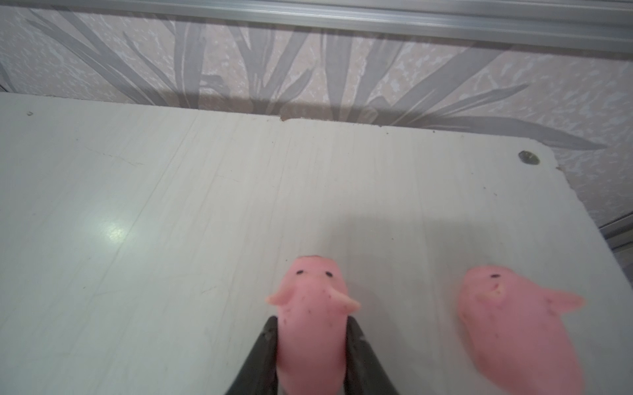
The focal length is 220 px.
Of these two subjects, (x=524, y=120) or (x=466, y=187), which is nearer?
(x=466, y=187)

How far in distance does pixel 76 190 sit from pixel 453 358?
0.23m

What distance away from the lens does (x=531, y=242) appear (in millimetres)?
123

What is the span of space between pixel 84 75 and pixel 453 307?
1.969 ft

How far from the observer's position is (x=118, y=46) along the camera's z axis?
0.34m

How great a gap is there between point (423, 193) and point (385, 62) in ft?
0.69

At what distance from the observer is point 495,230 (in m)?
0.13

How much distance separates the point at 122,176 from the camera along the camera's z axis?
0.15 metres

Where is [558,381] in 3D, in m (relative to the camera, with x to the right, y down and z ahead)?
(0.082, 0.056, 0.073)

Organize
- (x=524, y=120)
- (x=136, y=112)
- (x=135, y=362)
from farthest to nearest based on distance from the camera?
1. (x=524, y=120)
2. (x=136, y=112)
3. (x=135, y=362)

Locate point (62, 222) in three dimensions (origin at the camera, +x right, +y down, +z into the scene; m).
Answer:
(-0.148, 0.013, 0.134)

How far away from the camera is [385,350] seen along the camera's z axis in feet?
0.32

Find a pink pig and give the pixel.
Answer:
(310,290)

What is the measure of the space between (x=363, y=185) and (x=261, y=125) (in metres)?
0.09

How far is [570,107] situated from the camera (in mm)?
274

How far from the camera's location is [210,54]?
12.48 inches

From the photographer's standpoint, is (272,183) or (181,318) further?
(272,183)

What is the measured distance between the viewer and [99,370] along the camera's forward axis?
96 millimetres
